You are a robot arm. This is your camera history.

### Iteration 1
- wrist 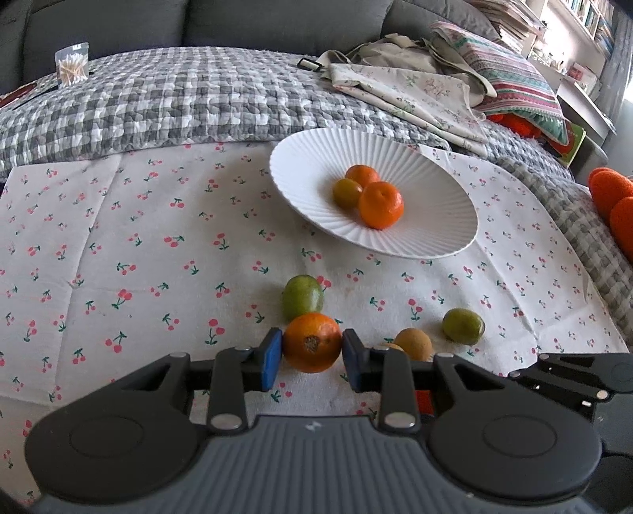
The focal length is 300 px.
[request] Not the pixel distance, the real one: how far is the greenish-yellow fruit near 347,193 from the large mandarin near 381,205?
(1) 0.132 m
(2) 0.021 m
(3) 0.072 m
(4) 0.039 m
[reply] (4)
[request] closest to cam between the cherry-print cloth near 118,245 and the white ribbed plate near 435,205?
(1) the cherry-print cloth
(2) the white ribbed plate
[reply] (1)
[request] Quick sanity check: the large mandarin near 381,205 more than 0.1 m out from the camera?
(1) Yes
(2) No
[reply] (1)
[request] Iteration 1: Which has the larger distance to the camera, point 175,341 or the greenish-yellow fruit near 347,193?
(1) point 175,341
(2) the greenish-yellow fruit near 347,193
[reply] (2)
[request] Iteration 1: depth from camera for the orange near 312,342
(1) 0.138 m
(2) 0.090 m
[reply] (1)

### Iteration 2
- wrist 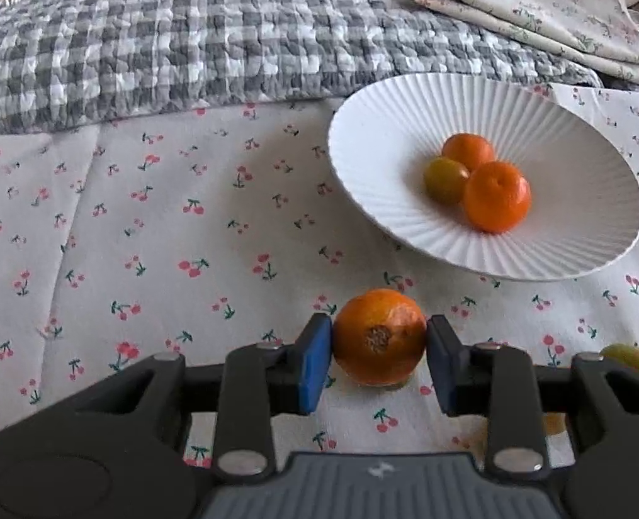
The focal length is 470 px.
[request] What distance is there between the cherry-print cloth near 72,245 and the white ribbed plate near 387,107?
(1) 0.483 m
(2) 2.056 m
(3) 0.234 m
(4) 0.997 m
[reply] (3)
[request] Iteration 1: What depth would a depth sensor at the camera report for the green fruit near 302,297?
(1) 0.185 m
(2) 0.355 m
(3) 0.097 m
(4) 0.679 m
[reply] (1)
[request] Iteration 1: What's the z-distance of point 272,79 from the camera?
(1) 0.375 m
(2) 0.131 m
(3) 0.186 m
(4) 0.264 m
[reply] (1)
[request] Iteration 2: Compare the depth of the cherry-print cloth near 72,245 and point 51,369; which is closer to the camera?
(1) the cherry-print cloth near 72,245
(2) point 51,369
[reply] (2)
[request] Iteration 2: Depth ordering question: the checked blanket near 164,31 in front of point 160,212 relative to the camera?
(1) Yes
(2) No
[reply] (2)
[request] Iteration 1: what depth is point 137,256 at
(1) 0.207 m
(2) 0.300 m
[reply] (1)
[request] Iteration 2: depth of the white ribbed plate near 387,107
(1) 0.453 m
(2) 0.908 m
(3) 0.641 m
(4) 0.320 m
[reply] (4)
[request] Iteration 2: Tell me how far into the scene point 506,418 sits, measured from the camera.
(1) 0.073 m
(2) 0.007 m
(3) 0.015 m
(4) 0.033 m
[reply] (1)
